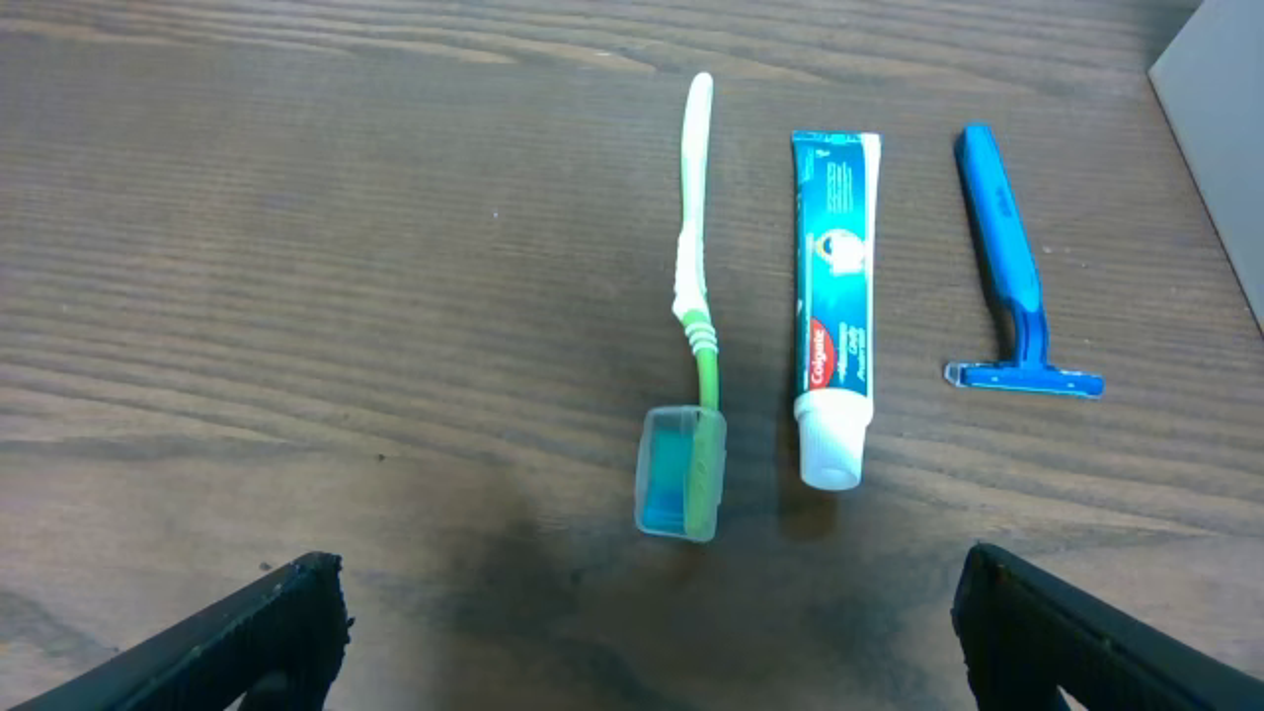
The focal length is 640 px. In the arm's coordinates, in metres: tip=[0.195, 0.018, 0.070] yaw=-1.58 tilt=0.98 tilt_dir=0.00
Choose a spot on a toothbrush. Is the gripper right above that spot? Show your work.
Toothbrush: at (692, 309)
Going straight down, the gripper lands at: (632, 643)
Offset right in the image ~ 0.018 m
Offset up in the image ~ 0.101 m
Image right, in the arm's axes = (cos(yaw), sin(yaw)) = (cos(-1.58), sin(-1.58)) = (-0.009, -1.000)
Image up, in the arm's axes = (-sin(yaw), cos(yaw)) = (1.000, -0.009)
Move = offset right * image right + offset up * image up = 0.018 * (-0.009, -1.000) + 0.101 * (1.000, -0.009) = (0.101, -0.019) m
Target = tip + move = (0.195, 0.018) + (0.101, -0.019) = (0.296, -0.001) m
Length of the move = sqrt(0.101**2 + (-0.019)**2) = 0.103 m
Lined up (within 0.02 m)? 0.103 >= 0.02, so no
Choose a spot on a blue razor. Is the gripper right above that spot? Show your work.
Blue razor: at (1024, 374)
Going straight down, the gripper lands at: (632, 643)
Offset right in the image ~ 0.118 m
Offset up in the image ~ 0.075 m
Image right, in the arm's axes = (cos(yaw), sin(yaw)) = (cos(-1.58), sin(-1.58)) = (-0.009, -1.000)
Image up, in the arm's axes = (-sin(yaw), cos(yaw)) = (1.000, -0.009)
Move = offset right * image right + offset up * image up = 0.118 * (-0.009, -1.000) + 0.075 * (1.000, -0.009) = (0.074, -0.119) m
Target = tip + move = (0.195, 0.018) + (0.074, -0.119) = (0.269, -0.101) m
Length of the move = sqrt(0.074**2 + (-0.119)**2) = 0.140 m
Lined up (within 0.02 m)? 0.140 >= 0.02, so no
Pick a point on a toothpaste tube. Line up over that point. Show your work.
Toothpaste tube: at (836, 157)
Going straight down, the gripper lands at: (632, 643)
Offset right in the image ~ 0.073 m
Offset up in the image ~ 0.162 m
Image right, in the arm's axes = (cos(yaw), sin(yaw)) = (cos(-1.58), sin(-1.58)) = (-0.009, -1.000)
Image up, in the arm's axes = (-sin(yaw), cos(yaw)) = (1.000, -0.009)
Move = offset right * image right + offset up * image up = 0.073 * (-0.009, -1.000) + 0.162 * (1.000, -0.009) = (0.161, -0.074) m
Target = tip + move = (0.195, 0.018) + (0.161, -0.074) = (0.356, -0.056) m
Length of the move = sqrt(0.161**2 + (-0.074)**2) = 0.177 m
Already lined up (within 0.02 m)? 0.177 >= 0.02, so no
